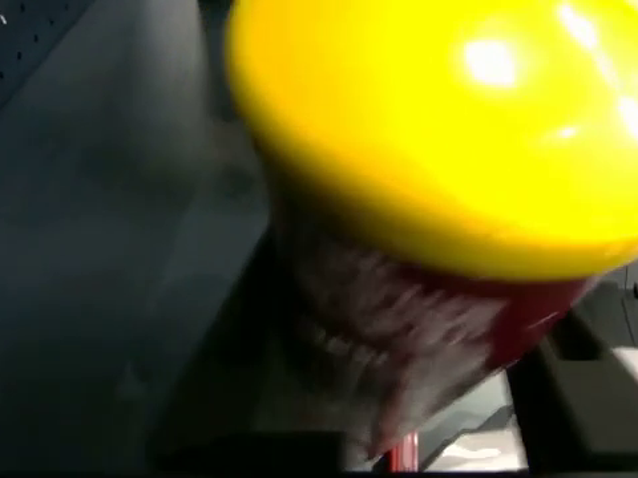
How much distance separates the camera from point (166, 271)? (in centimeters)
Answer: Approx. 25.0 cm.
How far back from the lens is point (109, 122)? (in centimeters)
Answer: Approx. 31.0 cm.
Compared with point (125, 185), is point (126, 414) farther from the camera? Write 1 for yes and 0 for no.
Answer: 0
